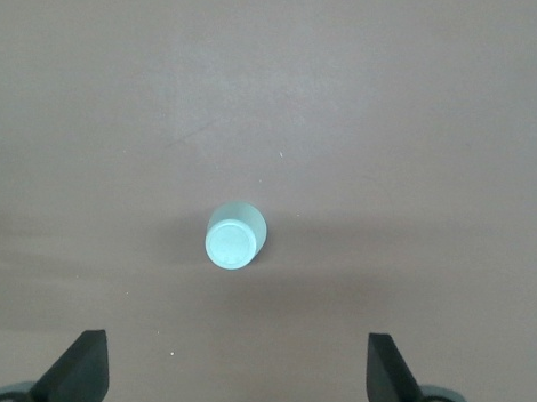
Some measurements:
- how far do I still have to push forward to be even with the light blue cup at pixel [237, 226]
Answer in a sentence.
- Only counting the approach direction, the light blue cup at pixel [237, 226] is forward of the fingertip plane by 31.8 centimeters.
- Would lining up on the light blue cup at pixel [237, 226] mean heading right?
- no
